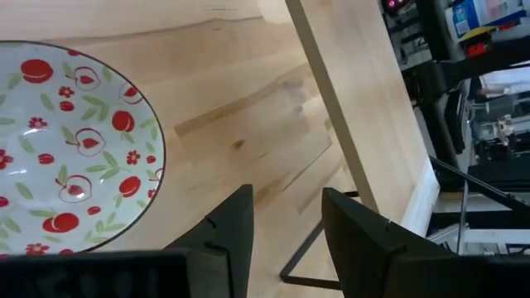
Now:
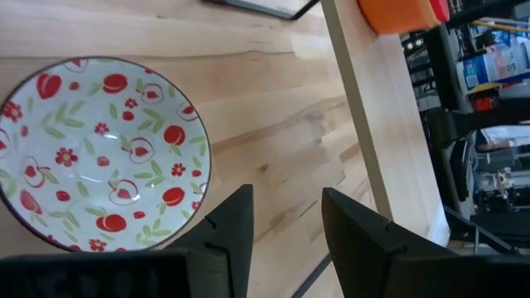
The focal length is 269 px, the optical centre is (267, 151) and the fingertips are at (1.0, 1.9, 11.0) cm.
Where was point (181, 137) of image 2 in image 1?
[131, 123]
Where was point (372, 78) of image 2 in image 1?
[340, 44]
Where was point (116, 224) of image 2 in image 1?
[67, 224]
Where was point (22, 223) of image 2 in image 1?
out of view
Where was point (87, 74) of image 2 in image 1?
out of view
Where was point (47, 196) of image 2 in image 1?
out of view
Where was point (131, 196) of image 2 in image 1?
[84, 192]
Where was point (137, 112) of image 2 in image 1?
[76, 100]
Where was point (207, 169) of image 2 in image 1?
[161, 153]
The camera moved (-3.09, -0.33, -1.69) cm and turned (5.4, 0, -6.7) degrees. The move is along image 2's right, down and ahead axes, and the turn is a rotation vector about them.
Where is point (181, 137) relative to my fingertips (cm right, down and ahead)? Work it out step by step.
In image 1: (131, 123)
Lens distortion: small
With the camera's turn undone = (131, 123) rotated by (-5.4, 0, 6.7) degrees = (135, 133)
Disparity in x = 135 − 181 = -46 px
Pixels from centre = 135 − 267 = -132 px
Depth = (focal length × move right − pixels from centre × move ahead) / disparity = (269 × (-3.09) − (-132) × (-1.69)) / (-46) = (-831.21 − 223.08) / (-46) = -1054.29 / (-46) = 22.9 cm
Right of the camera = (x − centre x) × depth / focal length = (181 − 267) × 22.9 / 269 = -7.3 cm
Down from the camera = (y − centre y) × depth / focal length = (137 − 151) × 22.9 / 269 = -1.2 cm
Offset = (right, down, depth) − fingertips = (-7.3, -1.2, 22.9) − (1.0, 1.9, 11.0) = (-8.3, -3.1, 11.9) cm
Between the fingers? no
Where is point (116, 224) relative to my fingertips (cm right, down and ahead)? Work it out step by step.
In image 1: (67, 224)
Lens distortion: small
With the camera's turn undone = (67, 224) rotated by (-5.4, 0, 6.7) degrees = (53, 227)
Disparity in x = 53 − 116 = -63 px
Pixels from centre = 53 − 267 = -214 px
Depth = (focal length × move right − pixels from centre × move ahead) / disparity = (269 × (-3.09) − (-214) × (-1.69)) / (-63) = (-831.21 − 361.66) / (-63) = -1192.87 / (-63) = 18.9 cm
Right of the camera = (x − centre x) × depth / focal length = (116 − 267) × 18.9 / 269 = -10.6 cm
Down from the camera = (y − centre y) × depth / focal length = (224 − 151) × 18.9 / 269 = 5.1 cm
Offset = (right, down, depth) − fingertips = (-10.6, 5.1, 18.9) − (1.0, 1.9, 11.0) = (-11.6, 3.2, 7.9) cm
Between the fingers? no
